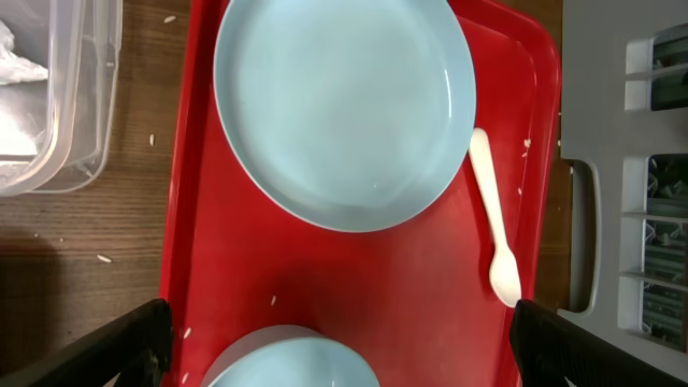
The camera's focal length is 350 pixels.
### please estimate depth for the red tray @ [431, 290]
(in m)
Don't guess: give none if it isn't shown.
0.283 m.

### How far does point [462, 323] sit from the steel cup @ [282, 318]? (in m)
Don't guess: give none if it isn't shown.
none

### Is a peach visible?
No.

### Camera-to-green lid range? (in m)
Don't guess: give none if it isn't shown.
none

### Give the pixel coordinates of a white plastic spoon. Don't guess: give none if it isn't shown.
[495, 219]

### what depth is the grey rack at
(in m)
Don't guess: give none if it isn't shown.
0.292 m.

